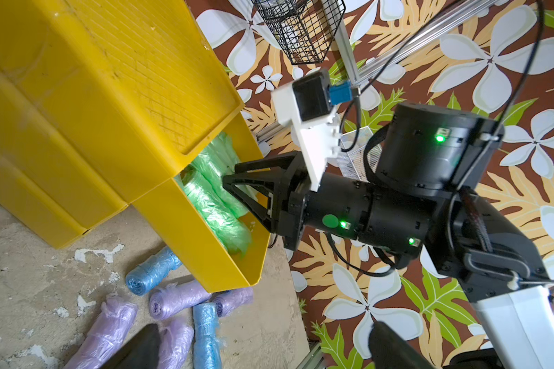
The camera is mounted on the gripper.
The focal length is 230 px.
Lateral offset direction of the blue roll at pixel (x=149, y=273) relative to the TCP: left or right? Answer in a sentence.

To bring the tool in line with the blue roll at pixel (x=149, y=273), nudge it left.

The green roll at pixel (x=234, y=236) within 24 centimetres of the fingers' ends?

yes

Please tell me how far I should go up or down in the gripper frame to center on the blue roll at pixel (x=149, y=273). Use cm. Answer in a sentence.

The up/down offset of the blue roll at pixel (x=149, y=273) from the tool axis, in gripper coordinates, is 13.9 centimetres down.

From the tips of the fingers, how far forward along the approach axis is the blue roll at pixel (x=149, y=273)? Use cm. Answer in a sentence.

Ignoring sideways offset, the blue roll at pixel (x=149, y=273) is ahead of the fingertips along the gripper's pointing direction by 18.7 centimetres.

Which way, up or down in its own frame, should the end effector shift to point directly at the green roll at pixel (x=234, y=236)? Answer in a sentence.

To aim directly at the green roll at pixel (x=234, y=236), the end effector must shift, in its own frame, down.

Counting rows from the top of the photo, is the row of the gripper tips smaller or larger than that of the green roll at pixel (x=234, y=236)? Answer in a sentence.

The row number is larger for the gripper tips.

